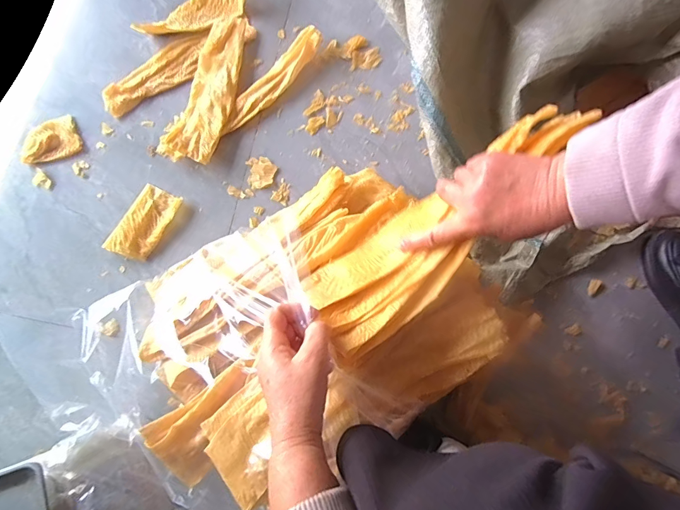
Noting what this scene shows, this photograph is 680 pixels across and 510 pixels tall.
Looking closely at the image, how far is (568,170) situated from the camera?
296 millimetres

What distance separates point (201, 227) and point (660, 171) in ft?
1.878

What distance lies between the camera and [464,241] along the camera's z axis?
37.3cm

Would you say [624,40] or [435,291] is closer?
[435,291]

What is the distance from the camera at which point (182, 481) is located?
0.473m

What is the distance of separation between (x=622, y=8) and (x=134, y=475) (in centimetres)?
88.4

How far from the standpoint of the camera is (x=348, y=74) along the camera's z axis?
2.288ft

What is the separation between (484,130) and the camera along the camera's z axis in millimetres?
638

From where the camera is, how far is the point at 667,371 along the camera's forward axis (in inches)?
22.59

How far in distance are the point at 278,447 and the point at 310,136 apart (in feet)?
1.672

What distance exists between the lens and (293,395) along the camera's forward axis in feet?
1.012

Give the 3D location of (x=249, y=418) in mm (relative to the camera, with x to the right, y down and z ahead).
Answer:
(-101, 181, 426)

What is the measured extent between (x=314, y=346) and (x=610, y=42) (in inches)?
22.78

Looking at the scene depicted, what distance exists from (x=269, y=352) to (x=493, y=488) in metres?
0.209

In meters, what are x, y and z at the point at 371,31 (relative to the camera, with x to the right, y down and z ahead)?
(0.060, -0.421, 0.723)

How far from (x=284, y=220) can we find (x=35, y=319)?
0.428 metres

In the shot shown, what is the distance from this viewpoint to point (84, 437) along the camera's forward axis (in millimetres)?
479

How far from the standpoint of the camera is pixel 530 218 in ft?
1.079

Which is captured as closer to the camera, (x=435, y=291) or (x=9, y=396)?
(x=435, y=291)

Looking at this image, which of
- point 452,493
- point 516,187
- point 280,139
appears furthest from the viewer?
point 280,139

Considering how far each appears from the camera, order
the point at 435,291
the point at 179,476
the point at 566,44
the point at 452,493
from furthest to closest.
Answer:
the point at 566,44 → the point at 179,476 → the point at 435,291 → the point at 452,493

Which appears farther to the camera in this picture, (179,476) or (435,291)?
(179,476)

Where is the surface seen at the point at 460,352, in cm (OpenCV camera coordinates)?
(12.8, 10.3, 40.7)
